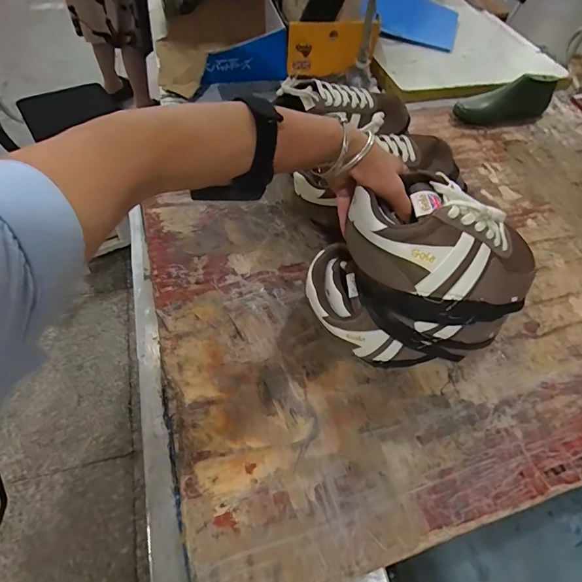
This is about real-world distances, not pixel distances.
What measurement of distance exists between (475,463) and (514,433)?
71mm

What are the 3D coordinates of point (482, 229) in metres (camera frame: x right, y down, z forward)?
(0.200, -0.064, 0.411)

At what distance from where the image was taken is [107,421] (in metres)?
1.18

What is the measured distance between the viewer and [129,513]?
1.04 m

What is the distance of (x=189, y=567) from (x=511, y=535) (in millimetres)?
371

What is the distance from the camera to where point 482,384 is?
543 mm

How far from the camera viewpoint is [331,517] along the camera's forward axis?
0.43 meters

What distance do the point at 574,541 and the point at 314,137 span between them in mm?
553

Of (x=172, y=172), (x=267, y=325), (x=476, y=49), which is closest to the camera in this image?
(x=172, y=172)

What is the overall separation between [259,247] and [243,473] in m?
0.35

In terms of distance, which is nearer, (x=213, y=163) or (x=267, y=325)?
(x=213, y=163)

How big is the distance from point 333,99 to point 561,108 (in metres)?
0.67

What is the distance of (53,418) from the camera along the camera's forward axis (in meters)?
1.18

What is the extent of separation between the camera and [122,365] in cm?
130.4

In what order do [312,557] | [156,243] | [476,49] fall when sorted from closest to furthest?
1. [312,557]
2. [156,243]
3. [476,49]

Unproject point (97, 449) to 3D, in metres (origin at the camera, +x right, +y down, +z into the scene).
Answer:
(-0.557, 0.455, 1.134)

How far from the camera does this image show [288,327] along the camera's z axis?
569 millimetres

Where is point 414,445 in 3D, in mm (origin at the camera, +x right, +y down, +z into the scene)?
(152, 190, 487)

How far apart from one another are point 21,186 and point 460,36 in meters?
1.27

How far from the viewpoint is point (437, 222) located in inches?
15.41

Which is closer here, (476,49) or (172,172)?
(172,172)

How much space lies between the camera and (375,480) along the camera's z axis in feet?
1.51

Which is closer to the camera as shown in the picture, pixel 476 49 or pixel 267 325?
pixel 267 325
